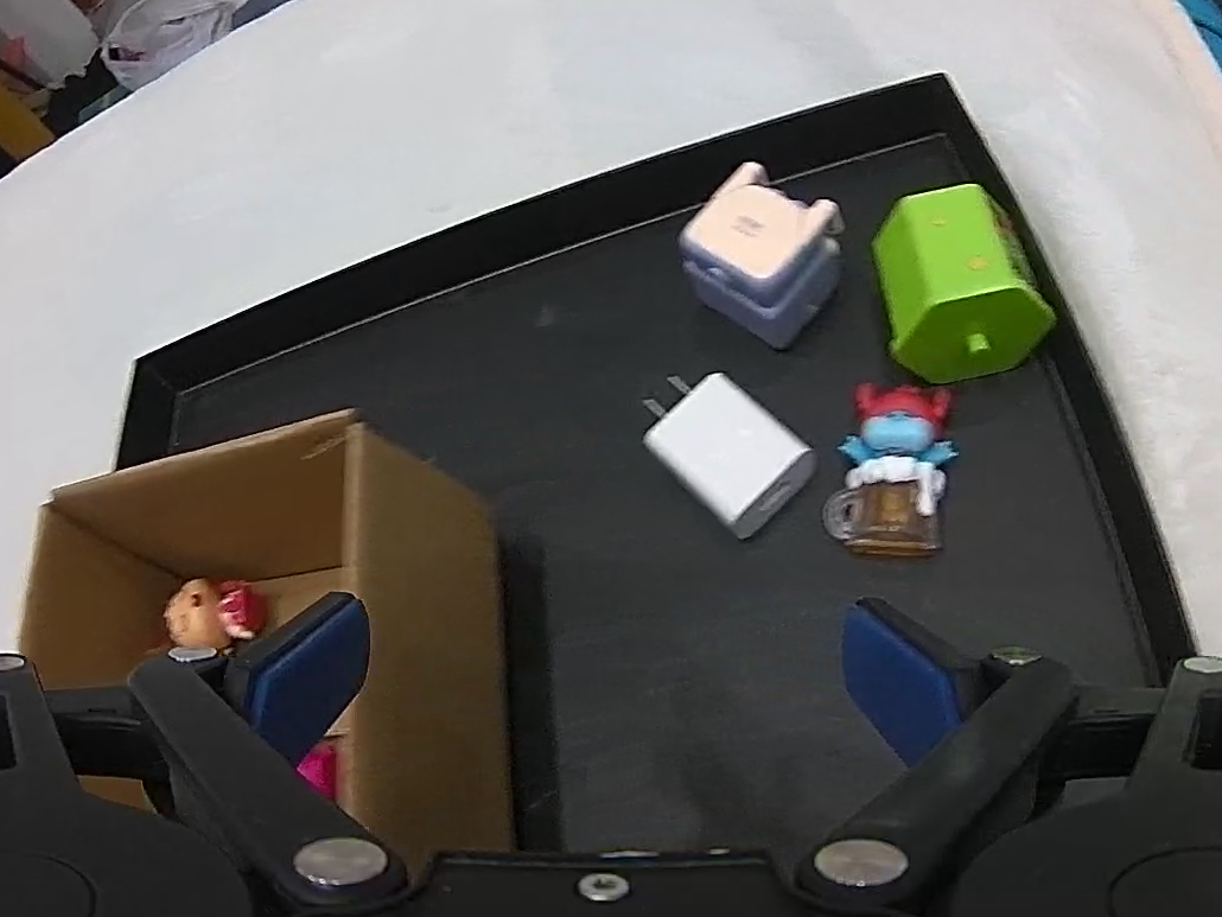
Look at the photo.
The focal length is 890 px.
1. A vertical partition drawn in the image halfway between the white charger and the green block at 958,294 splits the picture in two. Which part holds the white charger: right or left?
left
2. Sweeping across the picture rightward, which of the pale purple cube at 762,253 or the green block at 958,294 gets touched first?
the pale purple cube
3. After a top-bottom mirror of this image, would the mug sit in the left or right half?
right
